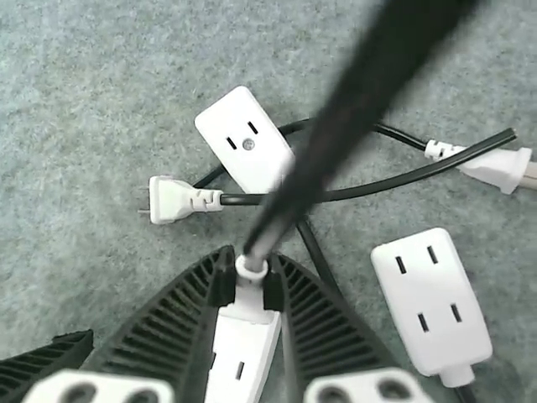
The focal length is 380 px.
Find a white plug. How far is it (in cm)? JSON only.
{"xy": [433, 306], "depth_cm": 14.0}
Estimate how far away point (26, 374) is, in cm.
12.7
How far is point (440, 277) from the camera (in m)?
0.141
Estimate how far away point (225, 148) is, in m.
0.173
